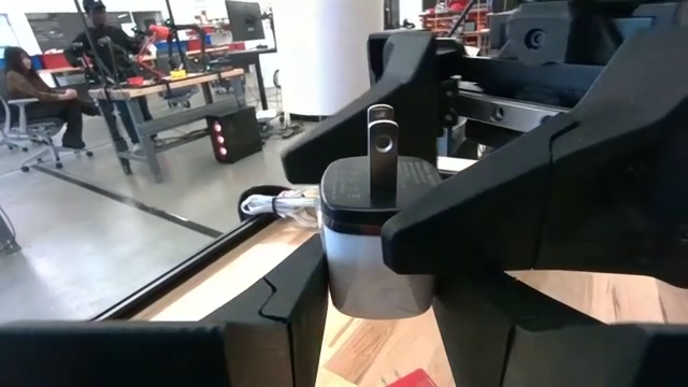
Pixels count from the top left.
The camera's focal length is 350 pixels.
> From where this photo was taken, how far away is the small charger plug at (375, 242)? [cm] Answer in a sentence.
It's about 7.9 cm away.
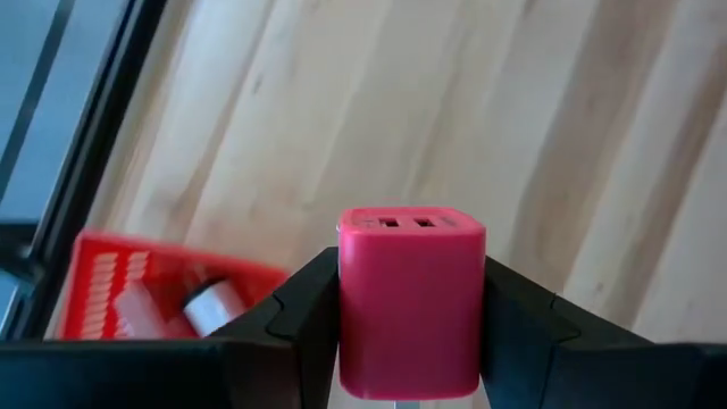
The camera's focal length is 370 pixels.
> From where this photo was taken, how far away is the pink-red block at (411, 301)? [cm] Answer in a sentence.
It's about 8.0 cm away.
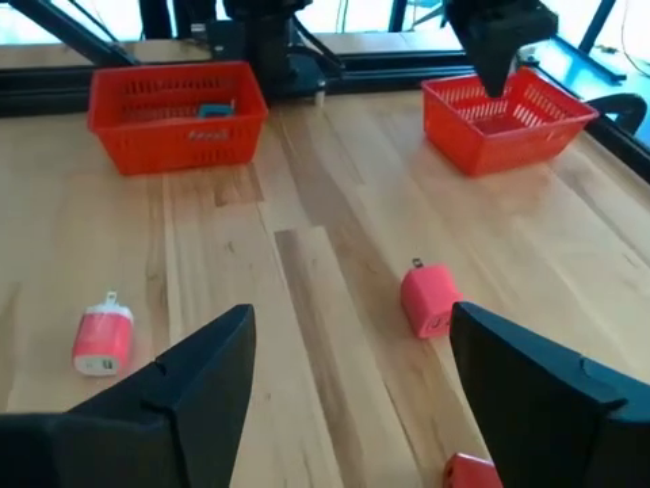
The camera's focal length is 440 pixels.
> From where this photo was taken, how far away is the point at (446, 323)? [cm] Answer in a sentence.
It's about 30.5 cm away.
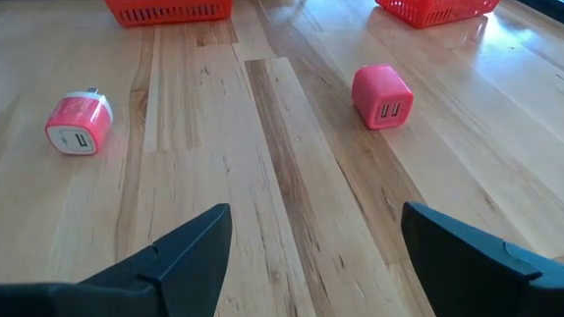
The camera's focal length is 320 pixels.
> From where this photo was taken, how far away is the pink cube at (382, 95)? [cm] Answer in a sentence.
It's about 22.4 cm away.
